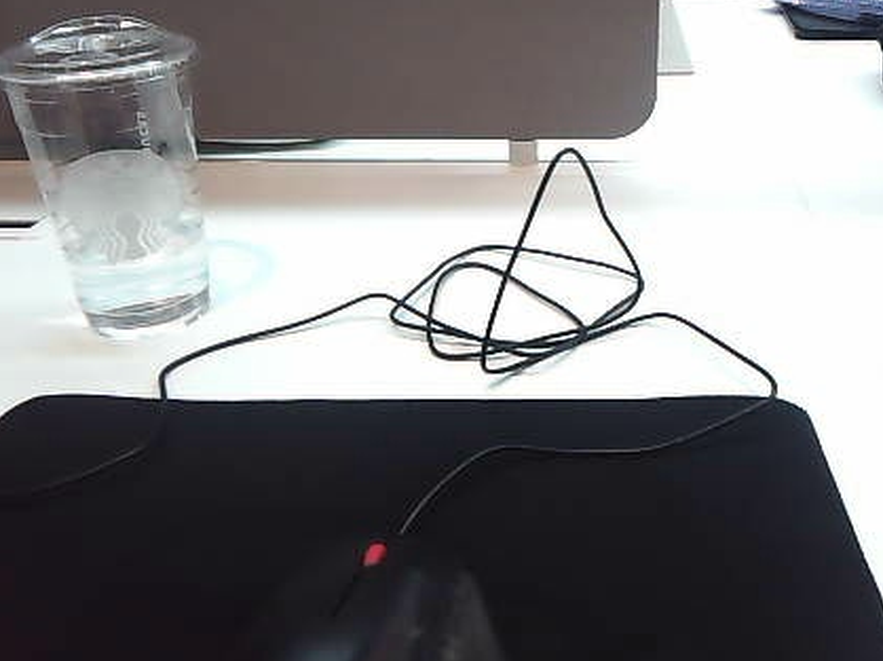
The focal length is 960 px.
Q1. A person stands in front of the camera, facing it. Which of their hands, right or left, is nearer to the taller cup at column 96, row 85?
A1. Right.

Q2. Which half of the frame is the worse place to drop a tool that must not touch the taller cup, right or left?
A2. Left.

